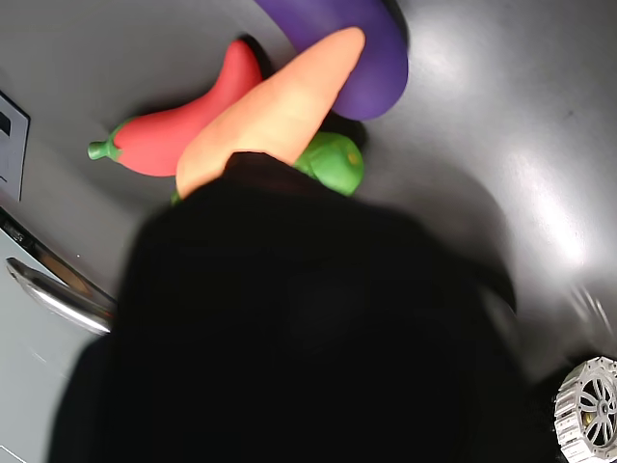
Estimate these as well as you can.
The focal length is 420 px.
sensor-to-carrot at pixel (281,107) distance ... 14.8 centimeters
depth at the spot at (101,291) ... 47.3 centimeters
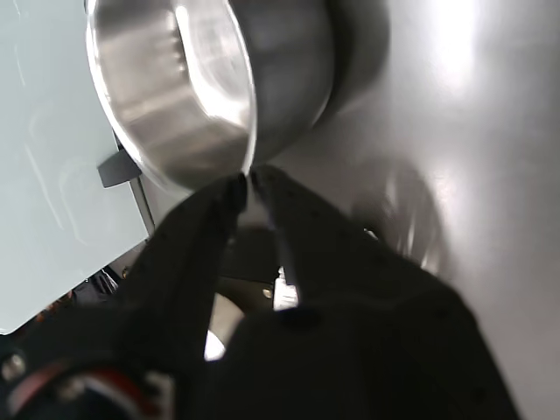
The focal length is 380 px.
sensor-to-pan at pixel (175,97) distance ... 34.6 centimeters
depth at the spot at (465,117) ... 20.3 centimeters
